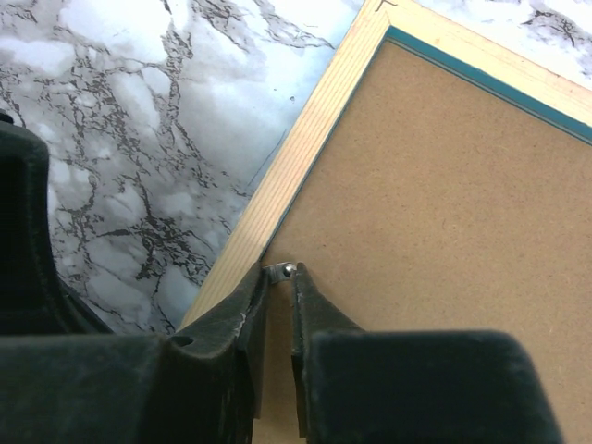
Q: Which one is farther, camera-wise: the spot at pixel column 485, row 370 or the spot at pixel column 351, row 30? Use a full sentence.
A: As for the spot at pixel column 485, row 370 and the spot at pixel column 351, row 30, the farther away is the spot at pixel column 351, row 30.
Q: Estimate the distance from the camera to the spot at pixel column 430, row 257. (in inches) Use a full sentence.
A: Looking through the camera, the spot at pixel column 430, row 257 is about 6.1 inches away.
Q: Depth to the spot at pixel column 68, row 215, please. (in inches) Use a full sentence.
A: The distance from the camera to the spot at pixel column 68, row 215 is 6.7 inches.
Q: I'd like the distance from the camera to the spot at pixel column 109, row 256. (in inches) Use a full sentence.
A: The image puts the spot at pixel column 109, row 256 at a depth of 6.6 inches.
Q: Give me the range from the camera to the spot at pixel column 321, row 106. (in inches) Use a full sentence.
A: Measured from the camera, the spot at pixel column 321, row 106 is 6.0 inches away.
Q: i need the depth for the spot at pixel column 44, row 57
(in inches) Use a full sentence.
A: The range from the camera to the spot at pixel column 44, row 57 is 6.9 inches.
